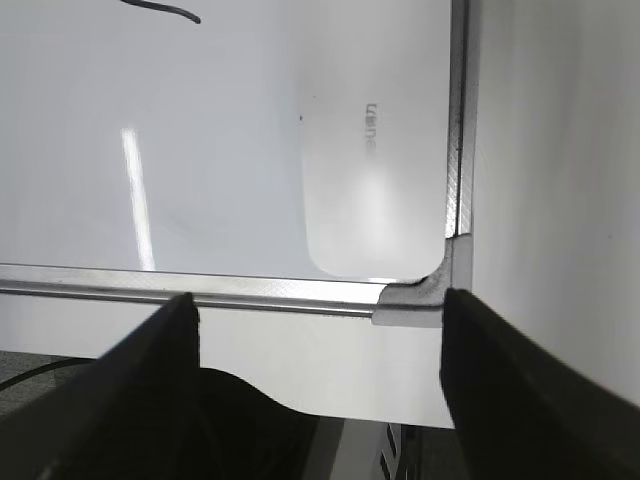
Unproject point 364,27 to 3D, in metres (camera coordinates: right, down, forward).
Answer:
(0.017, -0.077, 0.195)

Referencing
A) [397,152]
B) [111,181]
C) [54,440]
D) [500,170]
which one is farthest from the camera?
[111,181]

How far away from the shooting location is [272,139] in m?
0.245

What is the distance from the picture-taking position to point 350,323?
0.273 metres

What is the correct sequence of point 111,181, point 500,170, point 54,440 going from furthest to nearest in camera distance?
1. point 111,181
2. point 500,170
3. point 54,440

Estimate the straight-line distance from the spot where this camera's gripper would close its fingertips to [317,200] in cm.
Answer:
10.0

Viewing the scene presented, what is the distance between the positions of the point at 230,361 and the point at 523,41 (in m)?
0.231

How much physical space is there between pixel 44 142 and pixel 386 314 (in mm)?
207

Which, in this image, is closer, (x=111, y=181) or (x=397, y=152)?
(x=397, y=152)

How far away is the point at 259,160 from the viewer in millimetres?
249

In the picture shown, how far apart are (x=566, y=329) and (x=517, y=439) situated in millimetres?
194

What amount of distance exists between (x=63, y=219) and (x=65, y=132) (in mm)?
50

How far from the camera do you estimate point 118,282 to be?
28.3 centimetres

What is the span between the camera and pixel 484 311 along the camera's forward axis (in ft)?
0.339

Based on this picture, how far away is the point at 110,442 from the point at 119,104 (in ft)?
0.720

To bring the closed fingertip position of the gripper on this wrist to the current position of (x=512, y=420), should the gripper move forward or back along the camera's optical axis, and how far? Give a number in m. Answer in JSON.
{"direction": "back", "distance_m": 0.041}

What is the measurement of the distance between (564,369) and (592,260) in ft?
0.584

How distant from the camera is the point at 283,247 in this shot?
0.259 meters

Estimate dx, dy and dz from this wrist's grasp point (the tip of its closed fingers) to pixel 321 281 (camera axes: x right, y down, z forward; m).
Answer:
(0.001, 0.006, 0.136)

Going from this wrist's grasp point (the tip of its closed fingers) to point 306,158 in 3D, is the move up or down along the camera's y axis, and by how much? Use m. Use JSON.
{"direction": "up", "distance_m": 0.053}

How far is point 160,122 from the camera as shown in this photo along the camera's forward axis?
255 millimetres

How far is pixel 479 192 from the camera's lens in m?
0.241

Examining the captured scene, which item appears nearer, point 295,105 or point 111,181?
point 295,105

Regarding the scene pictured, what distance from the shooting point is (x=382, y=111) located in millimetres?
199

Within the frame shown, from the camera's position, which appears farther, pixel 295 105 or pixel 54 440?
pixel 295 105

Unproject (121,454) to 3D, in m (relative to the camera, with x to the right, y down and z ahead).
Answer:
(-0.031, 0.036, 0.077)

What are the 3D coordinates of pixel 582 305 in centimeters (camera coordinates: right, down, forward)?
(12.8, 4.1, 24.3)
